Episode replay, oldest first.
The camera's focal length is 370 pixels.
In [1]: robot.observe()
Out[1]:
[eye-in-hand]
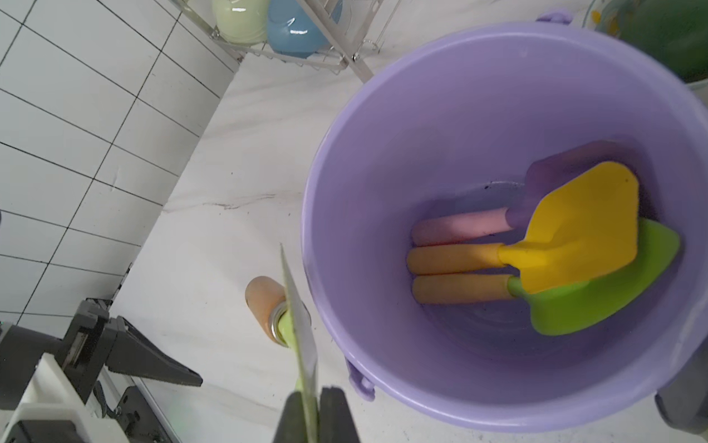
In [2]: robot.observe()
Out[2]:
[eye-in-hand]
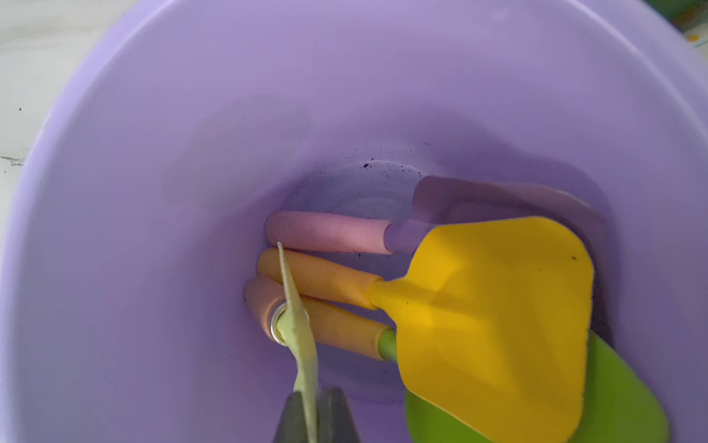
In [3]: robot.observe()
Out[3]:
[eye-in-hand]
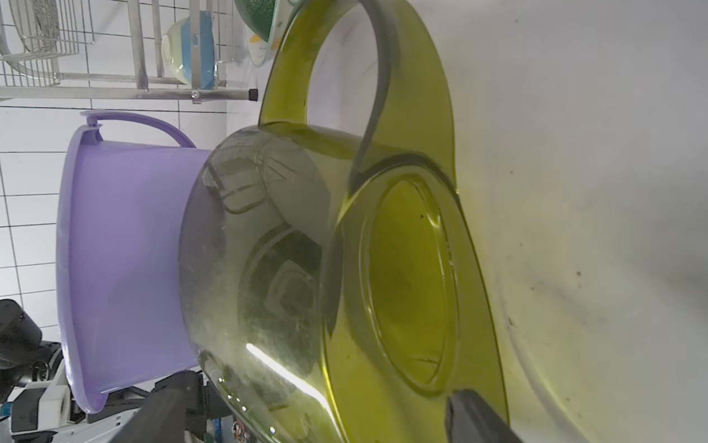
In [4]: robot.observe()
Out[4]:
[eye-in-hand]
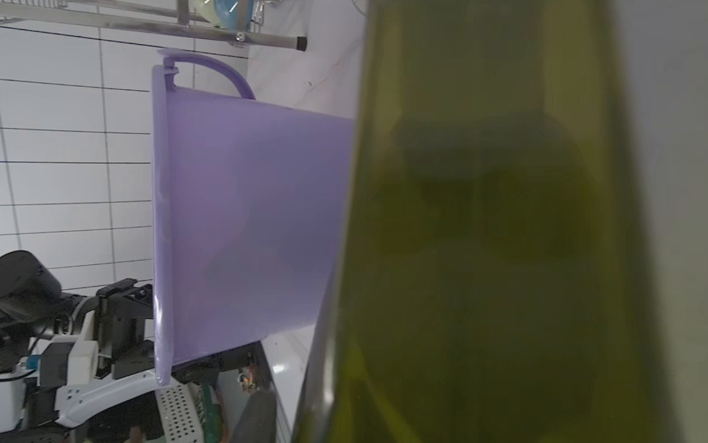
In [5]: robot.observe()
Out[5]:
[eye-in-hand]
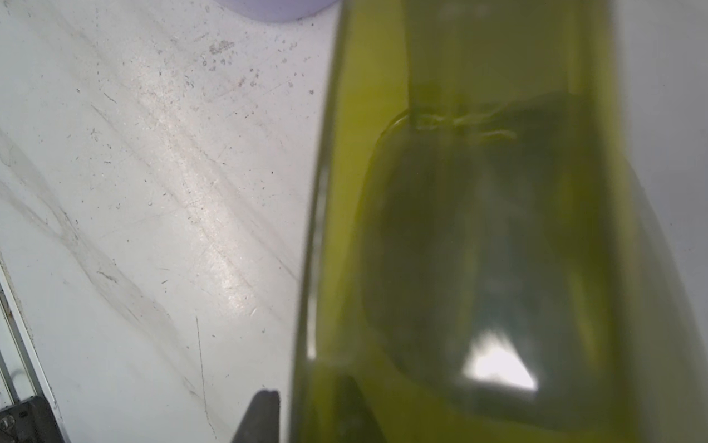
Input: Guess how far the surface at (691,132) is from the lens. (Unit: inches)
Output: 9.9
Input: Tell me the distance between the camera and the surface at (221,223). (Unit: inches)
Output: 11.4
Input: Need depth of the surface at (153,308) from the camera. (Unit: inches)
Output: 11.9
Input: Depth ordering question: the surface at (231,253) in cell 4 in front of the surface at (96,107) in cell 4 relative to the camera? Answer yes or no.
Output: yes
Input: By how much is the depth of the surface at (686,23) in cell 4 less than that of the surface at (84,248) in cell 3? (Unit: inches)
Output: 2.5
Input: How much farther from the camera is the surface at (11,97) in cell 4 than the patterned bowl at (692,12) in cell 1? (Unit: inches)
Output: 12.4
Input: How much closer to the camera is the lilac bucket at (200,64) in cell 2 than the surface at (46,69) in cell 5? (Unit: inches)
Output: 6.1
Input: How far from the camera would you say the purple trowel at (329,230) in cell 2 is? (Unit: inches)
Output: 8.9
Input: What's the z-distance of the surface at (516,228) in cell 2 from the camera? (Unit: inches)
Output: 5.5
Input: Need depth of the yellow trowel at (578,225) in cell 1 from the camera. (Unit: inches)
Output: 9.8
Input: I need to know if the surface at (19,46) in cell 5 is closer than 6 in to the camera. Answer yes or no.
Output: no
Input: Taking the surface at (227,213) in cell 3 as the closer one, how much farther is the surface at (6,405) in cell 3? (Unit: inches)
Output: 12.4
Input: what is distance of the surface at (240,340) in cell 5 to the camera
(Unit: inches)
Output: 11.8
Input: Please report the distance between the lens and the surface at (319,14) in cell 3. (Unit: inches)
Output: 6.8
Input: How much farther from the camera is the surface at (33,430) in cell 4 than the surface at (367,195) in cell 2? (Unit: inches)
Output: 10.5
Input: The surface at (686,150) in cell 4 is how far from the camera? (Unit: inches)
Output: 5.8
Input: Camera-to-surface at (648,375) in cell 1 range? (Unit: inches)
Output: 6.4
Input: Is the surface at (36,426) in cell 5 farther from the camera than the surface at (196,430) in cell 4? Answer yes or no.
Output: no
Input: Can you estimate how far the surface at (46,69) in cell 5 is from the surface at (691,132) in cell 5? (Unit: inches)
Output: 18.7
